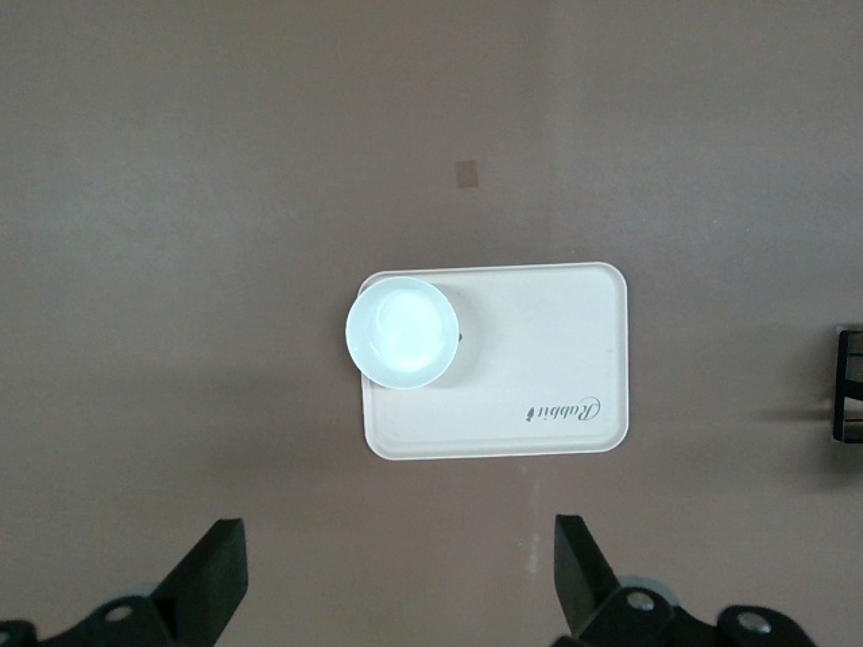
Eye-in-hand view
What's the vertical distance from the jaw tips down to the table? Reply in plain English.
I'd estimate 17 in.

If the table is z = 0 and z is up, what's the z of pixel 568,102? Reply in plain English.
It's 0 in up.

